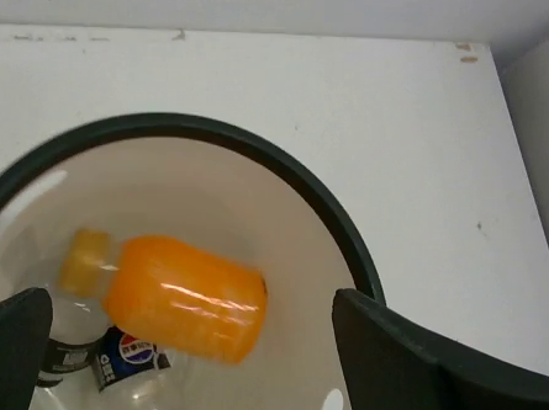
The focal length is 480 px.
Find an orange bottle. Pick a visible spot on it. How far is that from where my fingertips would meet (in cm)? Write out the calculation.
Where the fingertips would meet: pixel (190, 298), depth ≈ 14.9 cm
Orange bottle: pixel (169, 293), depth ≈ 26.4 cm
Ahead = object depth − fingertip depth = 26.4 − 14.9 = 11.5 cm
Right of the fingertips ≈ -1.6 cm
Down from the fingertips ≈ 1.0 cm
Distance = √(ahead² + right² + down²) = √(11.5² + (-1.6)² + 1.0²) = 11.7 cm
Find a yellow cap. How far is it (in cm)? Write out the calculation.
Location: (86, 257)
Opposite edges: (67, 256), (101, 267)
Size in pixels = √((101 − 67)² + (267 − 256)²) = 36 px
Physical size ≈ 1.9 cm
Distance from the camera = focal length × physical size ÷ size in pixels = 480 × 1.9 ÷ 36 = 25.3 cm
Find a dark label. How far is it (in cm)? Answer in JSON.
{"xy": [122, 356], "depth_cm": 36.1}
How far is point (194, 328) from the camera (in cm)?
26.6
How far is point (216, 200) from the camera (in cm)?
26.3
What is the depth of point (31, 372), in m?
0.134
